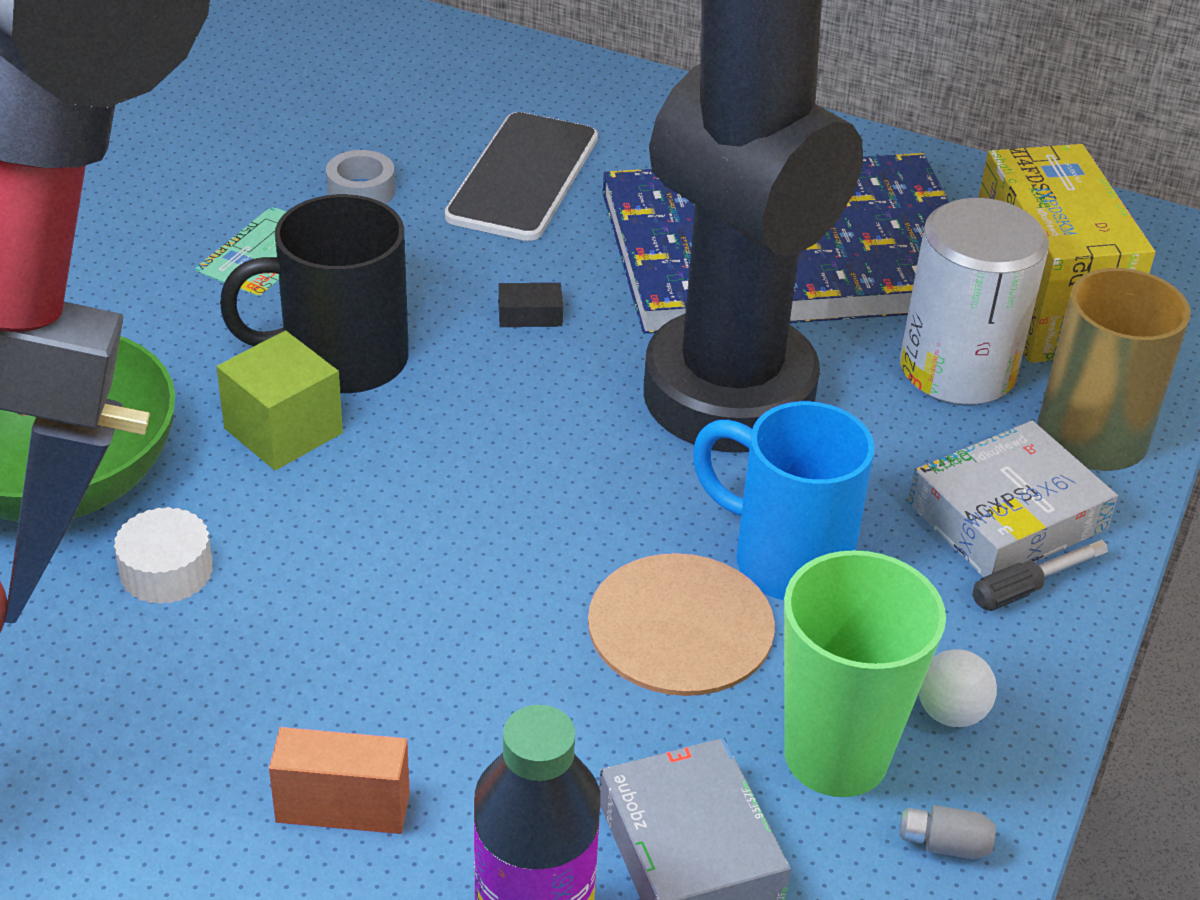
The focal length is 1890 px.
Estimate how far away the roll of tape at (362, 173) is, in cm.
134.2
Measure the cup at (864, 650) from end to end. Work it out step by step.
True size ≈ 12.4 cm
Endpoints: (862, 793), (866, 551)
Size in the image = √((866 - 862)² + (793 - 551)²) = 242 px
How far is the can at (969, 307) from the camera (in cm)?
115.4
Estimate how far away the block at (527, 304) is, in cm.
121.1
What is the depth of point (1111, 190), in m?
1.209
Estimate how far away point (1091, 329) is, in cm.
107.5
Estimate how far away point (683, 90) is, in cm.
103.4
